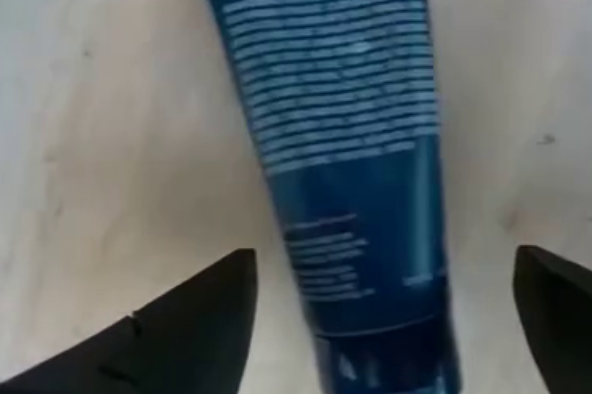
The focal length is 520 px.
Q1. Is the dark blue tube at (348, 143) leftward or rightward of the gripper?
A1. left

